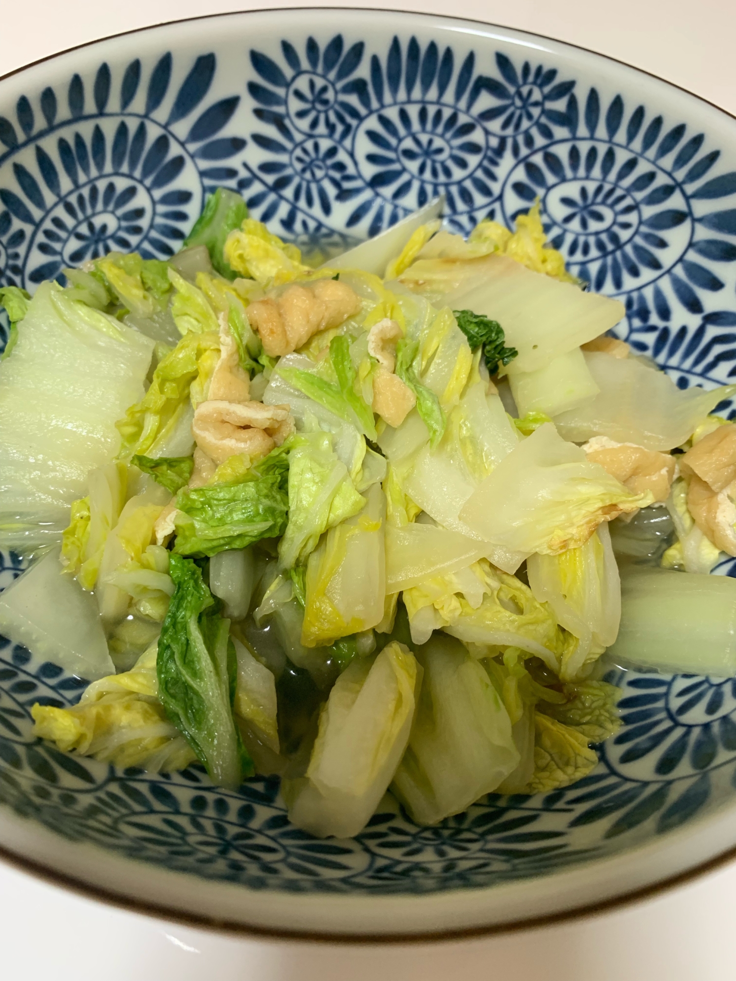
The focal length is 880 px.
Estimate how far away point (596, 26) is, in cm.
30.0
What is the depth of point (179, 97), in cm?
25.0
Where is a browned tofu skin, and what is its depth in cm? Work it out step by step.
Position in the image: (301, 314)
Opposite edges: (256, 331), (355, 292)
Apparent span = √((355 - 256)² + (331 - 292)²) = 106 px
Actual span ≈ 2.5 cm
Distance from the camera = focal length · actual span / apparent span = 880 · 2.5 / 106 = 20.8 cm
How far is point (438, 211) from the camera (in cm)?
27.0
